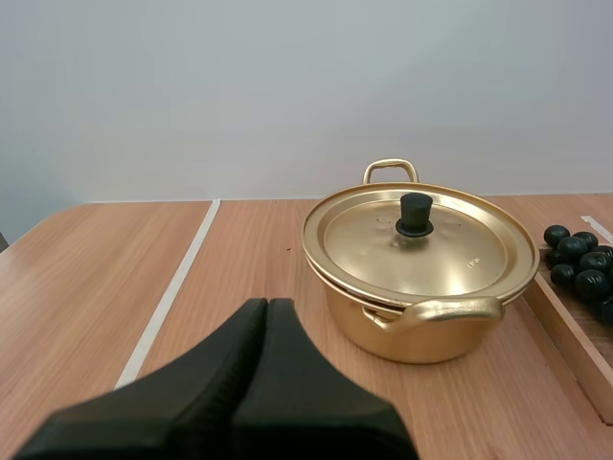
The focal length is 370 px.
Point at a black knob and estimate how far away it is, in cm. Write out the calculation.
Location: (414, 214)
Endpoints: (414, 193), (414, 237)
Apparent size = 237 - 193 = 44 px
Physical size: about 3.3 cm
Depth = focal length * physical size / apparent size = 370 * 3.3 / 44 = 27.8 cm
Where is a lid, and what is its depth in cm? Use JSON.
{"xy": [383, 244], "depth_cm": 26.8}
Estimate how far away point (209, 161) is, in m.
0.476
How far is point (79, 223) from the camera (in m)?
0.465
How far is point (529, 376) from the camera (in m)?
0.256
